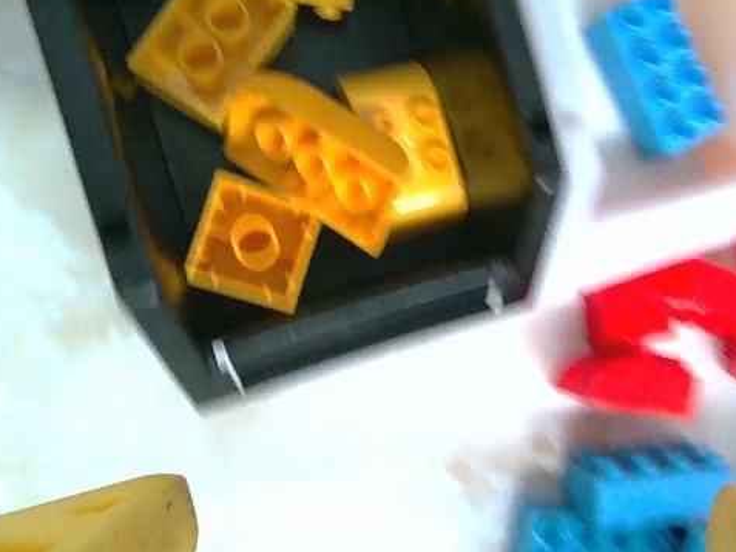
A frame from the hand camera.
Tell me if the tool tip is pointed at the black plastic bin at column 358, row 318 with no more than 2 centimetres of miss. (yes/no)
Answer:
No
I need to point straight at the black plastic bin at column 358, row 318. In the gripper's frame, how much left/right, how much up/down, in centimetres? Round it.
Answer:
Left 3 centimetres, then down 2 centimetres
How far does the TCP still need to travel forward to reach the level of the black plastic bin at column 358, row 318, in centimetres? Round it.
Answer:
10 centimetres
